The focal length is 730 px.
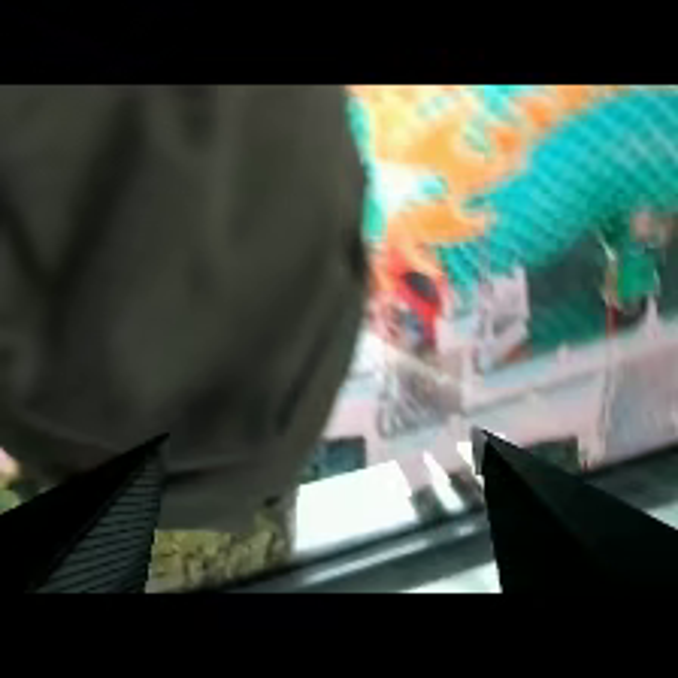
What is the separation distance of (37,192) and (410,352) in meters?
0.176

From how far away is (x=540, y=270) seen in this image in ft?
1.131

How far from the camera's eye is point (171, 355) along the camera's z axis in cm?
29.6

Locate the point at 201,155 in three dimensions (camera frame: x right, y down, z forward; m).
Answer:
(-0.041, -0.070, 0.262)

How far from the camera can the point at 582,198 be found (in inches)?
13.15

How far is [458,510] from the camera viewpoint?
0.401 metres

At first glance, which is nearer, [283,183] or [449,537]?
[283,183]

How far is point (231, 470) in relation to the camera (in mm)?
335

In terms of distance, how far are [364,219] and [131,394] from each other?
0.121 m

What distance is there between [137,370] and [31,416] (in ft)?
0.149

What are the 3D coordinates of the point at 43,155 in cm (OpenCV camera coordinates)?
(-9.2, -6.6, 24.6)

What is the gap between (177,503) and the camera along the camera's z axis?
0.334 metres

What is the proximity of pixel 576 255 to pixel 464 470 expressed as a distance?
12.6cm

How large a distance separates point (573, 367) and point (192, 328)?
206 millimetres

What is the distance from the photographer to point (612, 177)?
33.4cm

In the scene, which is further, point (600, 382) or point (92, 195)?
point (600, 382)

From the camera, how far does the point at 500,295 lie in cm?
34.4

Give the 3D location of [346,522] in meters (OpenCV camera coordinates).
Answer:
(0.016, 0.089, 0.377)

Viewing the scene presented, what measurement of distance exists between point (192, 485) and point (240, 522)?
0.120 ft

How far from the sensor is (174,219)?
269 mm
